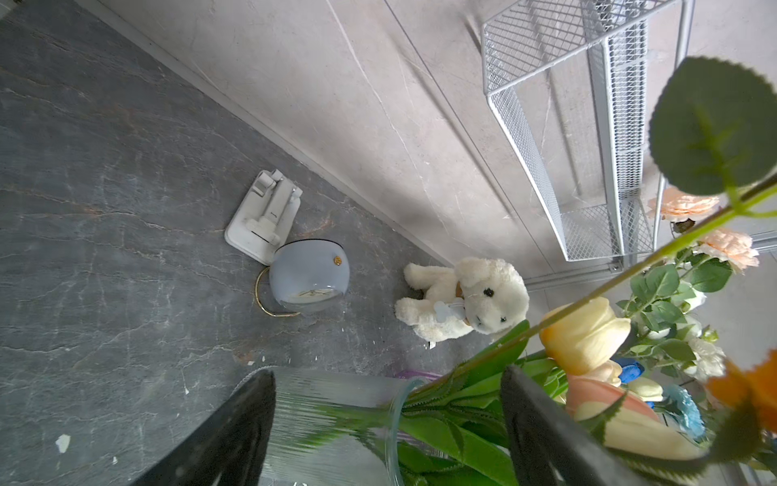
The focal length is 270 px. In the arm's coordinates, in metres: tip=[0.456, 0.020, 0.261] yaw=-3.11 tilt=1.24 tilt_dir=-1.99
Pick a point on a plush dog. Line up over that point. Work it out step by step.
Plush dog: pixel (467, 299)
Going straight down, the gripper lands at: (154, 400)
Offset right in the image ≈ 0.353 m
Offset up in the image ≈ 0.146 m
Image right, in the arm's axes = (cos(yaw), sin(yaw)) = (cos(-3.11), sin(-3.11)) = (-1.000, -0.032)
Image up, in the arm's axes = (-sin(yaw), cos(yaw)) = (0.032, -1.000)
Move = offset right × image right + offset up × image up = 0.353 × (-1.000, -0.032) + 0.146 × (0.032, -1.000) = (-0.348, -0.157) m
Target = tip + move = (0.456, 0.020) + (-0.348, -0.157) = (0.108, -0.137) m
Length of the move = √((-0.348)² + (-0.157)²) = 0.382 m
Lined up before moving (within 0.02 m)? 0.382 ≥ 0.02, so no
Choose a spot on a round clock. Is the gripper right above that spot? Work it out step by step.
Round clock: pixel (309, 275)
Going straight down, the gripper lands at: (154, 400)
Offset right in the image ≈ 0.069 m
Offset up in the image ≈ 0.106 m
Image right, in the arm's axes = (cos(yaw), sin(yaw)) = (cos(-3.11), sin(-3.11)) = (-1.000, -0.032)
Image up, in the arm's axes = (-sin(yaw), cos(yaw)) = (0.032, -1.000)
Move = offset right × image right + offset up × image up = 0.069 × (-1.000, -0.032) + 0.106 × (0.032, -1.000) = (-0.066, -0.108) m
Target = tip + move = (0.456, 0.020) + (-0.066, -0.108) = (0.390, -0.088) m
Length of the move = √((-0.066)² + (-0.108)²) = 0.127 m
Lined up (within 0.02 m)? 0.127 ≥ 0.02, so no
